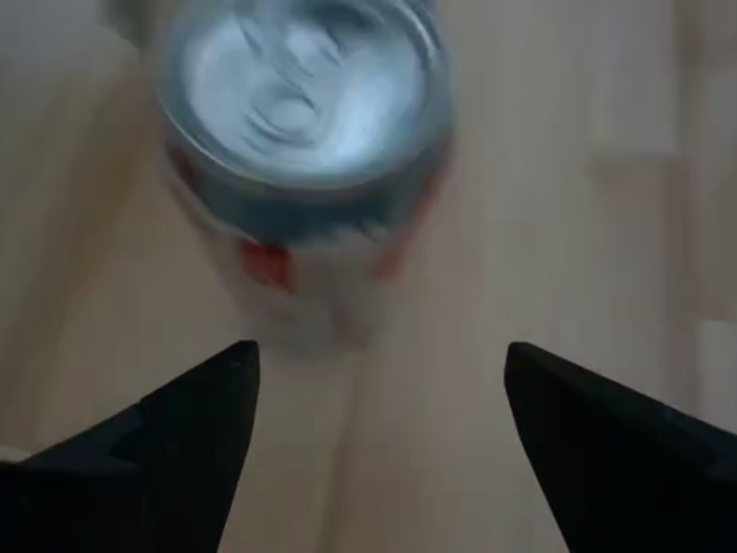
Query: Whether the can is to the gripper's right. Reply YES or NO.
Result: NO.
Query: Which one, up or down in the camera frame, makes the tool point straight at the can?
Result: Up.
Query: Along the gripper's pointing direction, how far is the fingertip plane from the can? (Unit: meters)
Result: 0.027 meters.
